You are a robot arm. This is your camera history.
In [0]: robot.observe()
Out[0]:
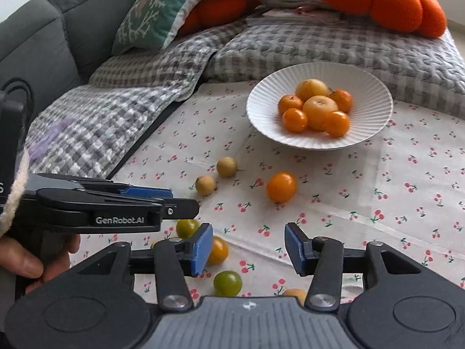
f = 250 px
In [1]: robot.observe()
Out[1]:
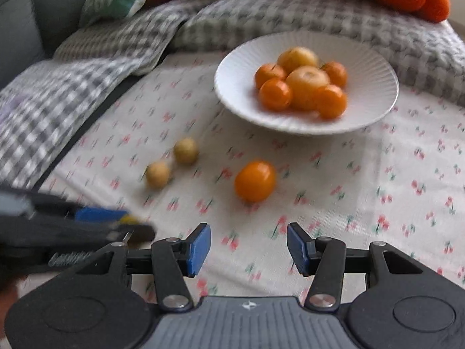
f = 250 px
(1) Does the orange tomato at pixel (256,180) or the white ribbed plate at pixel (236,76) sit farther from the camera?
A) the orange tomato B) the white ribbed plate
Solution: B
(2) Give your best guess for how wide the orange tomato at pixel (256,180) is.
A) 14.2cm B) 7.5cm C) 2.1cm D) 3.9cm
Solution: D
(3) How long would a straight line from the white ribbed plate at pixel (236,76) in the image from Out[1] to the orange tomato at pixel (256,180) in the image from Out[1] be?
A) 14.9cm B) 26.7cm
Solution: A
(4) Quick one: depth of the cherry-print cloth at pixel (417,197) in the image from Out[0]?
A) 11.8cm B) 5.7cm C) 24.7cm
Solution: C
